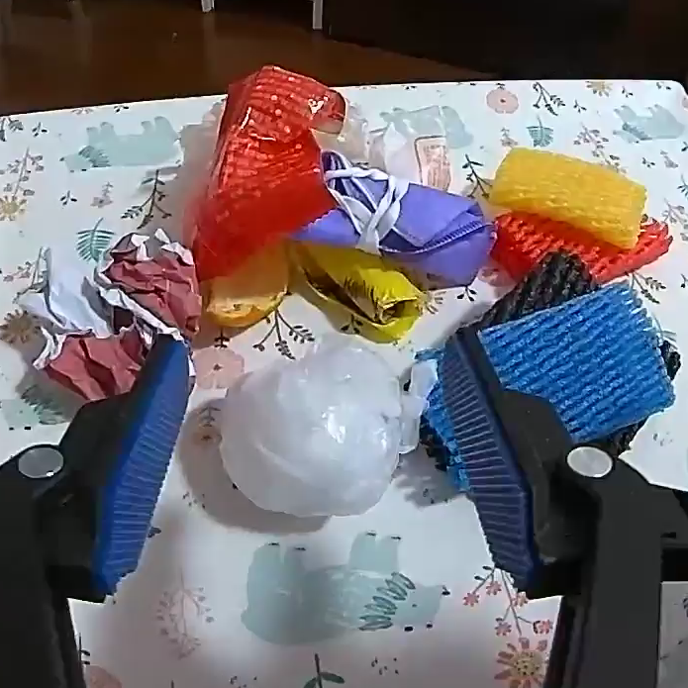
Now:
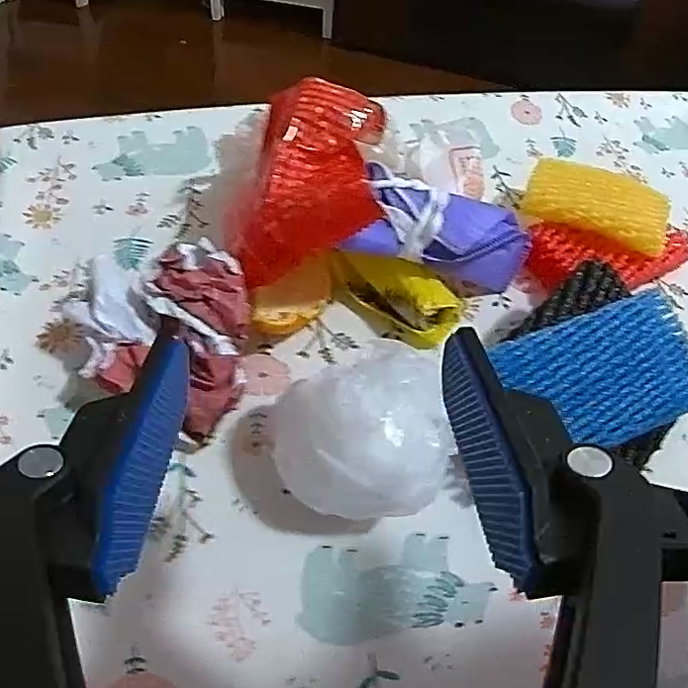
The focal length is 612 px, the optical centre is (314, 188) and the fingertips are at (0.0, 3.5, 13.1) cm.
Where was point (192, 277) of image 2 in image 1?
[144, 269]
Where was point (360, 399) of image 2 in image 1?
[303, 393]
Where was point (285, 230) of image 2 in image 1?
[237, 220]
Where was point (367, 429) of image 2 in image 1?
[310, 424]
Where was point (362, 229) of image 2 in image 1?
[317, 219]
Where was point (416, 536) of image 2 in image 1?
[366, 535]
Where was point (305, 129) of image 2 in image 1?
[259, 118]
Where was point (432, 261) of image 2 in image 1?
[390, 253]
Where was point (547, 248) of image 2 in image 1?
[515, 240]
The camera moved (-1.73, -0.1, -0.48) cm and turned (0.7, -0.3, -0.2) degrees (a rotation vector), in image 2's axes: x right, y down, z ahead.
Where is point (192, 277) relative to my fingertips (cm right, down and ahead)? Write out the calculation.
In image 1: (144, 269)
Lens distortion: too large to triangulate
Depth by eye ≈ 23.3 cm
Right of the camera ≈ -4.8 cm
Down from the camera ≈ 3.5 cm
Offset = (right, down, depth) − fingertips = (-4.8, 3.5, 23.3) − (0.0, 3.5, 13.1) = (-4.8, 0.0, 10.2) cm
Would closing now pinch that exact spot? no
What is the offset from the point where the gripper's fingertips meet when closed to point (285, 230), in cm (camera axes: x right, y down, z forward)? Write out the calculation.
In image 1: (237, 220)
Lens distortion: small
With the camera's turn undone = (237, 220) rotated by (-0.7, 0.3, 0.2) degrees = (240, 227)
Parallax in x = 240 − 285 = -45 px
Pixels from centre = 240 − 314 = -74 px
Depth = (focal length × move right − pixels from centre × move ahead) ÷ parallax = (612 × (-1.73) − (-74) × (-0.48)) ÷ (-45) = (-1058.76 − 35.52) ÷ (-45) = -1094.28 ÷ (-45) = 24.3 cm
Right of the camera = (x − centre x) × depth ÷ focal length = (285 − 314) × 24.3 ÷ 612 = -1.2 cm
Down from the camera = (y − centre y) × depth ÷ focal length = (230 − 188) × 24.3 ÷ 612 = 1.7 cm
Offset = (right, down, depth) − fingertips = (-1.2, 1.7, 24.3) − (0.0, 3.5, 13.1) = (-1.2, -1.8, 11.2) cm
Would closing now pinch that exact spot? no
